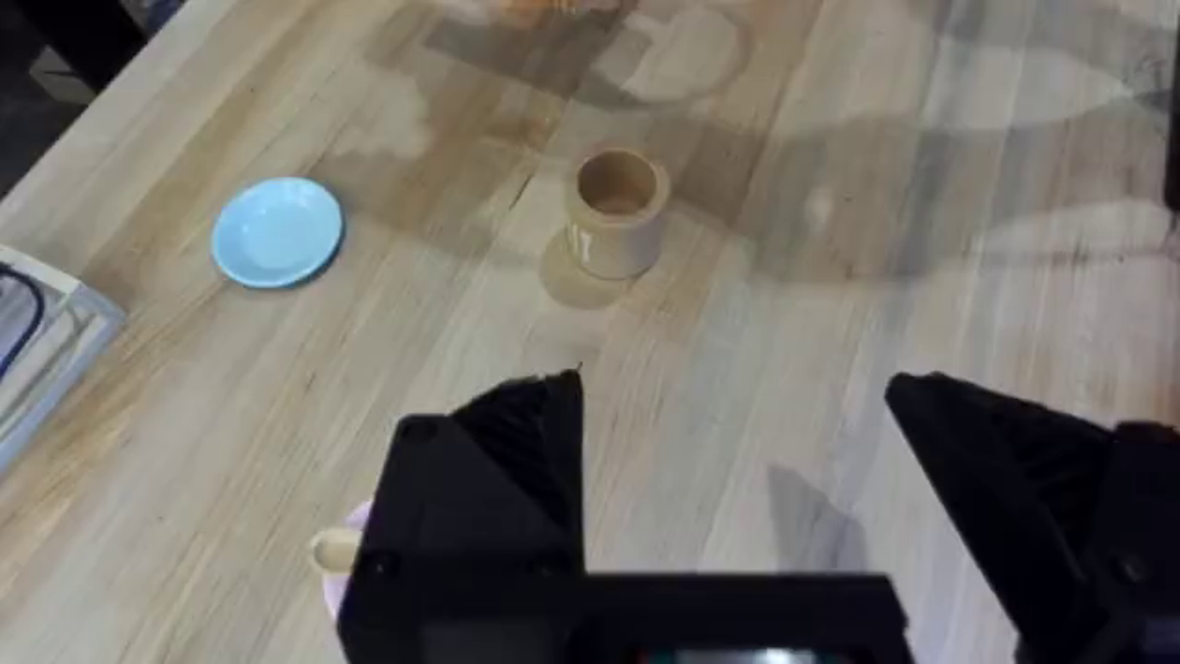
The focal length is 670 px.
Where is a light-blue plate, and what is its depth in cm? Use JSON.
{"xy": [281, 222], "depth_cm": 42.5}
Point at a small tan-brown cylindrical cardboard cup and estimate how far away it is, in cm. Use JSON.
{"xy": [616, 187], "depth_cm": 39.1}
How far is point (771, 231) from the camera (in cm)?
42.0
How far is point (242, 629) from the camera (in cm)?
33.0
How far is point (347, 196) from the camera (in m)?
0.44
